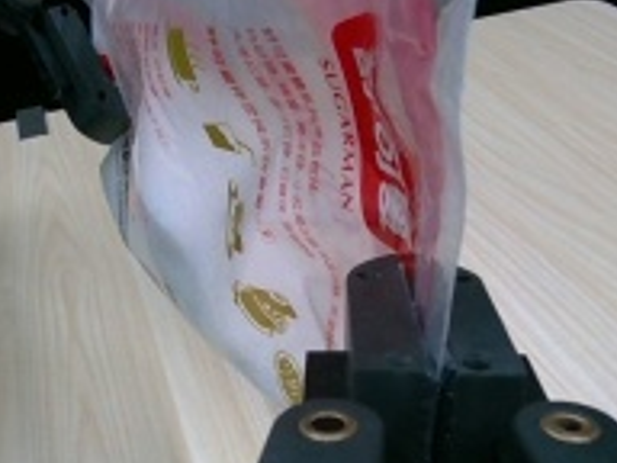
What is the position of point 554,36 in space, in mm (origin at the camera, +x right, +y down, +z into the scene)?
(216, -170, 610)

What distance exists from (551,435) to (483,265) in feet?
1.05

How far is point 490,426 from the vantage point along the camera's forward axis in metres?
0.08

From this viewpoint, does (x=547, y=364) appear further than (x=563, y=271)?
No

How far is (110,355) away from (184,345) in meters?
0.04

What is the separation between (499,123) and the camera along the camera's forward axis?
49.9 centimetres

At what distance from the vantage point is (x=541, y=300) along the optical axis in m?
0.36

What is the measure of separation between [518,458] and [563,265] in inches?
12.96

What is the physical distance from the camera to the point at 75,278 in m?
0.40

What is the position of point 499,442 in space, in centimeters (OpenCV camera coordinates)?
(2.1, 2.3, 7.5)

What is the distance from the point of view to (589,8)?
2.152 ft

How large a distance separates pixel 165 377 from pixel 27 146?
0.27m

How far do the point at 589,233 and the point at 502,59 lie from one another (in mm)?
236

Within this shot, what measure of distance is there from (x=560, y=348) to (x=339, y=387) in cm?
27.3

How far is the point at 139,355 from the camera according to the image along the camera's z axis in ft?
1.14

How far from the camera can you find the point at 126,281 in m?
0.39

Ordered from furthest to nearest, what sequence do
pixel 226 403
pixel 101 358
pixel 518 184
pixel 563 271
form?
pixel 518 184 > pixel 563 271 > pixel 101 358 > pixel 226 403

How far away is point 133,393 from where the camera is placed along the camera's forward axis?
0.33 meters

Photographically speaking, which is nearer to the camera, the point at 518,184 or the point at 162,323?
the point at 162,323

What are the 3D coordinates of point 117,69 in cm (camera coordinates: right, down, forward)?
(-5.4, -4.6, 20.6)

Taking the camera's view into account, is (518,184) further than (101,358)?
Yes

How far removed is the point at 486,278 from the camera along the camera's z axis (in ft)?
1.22

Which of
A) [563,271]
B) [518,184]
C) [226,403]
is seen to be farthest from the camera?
[518,184]
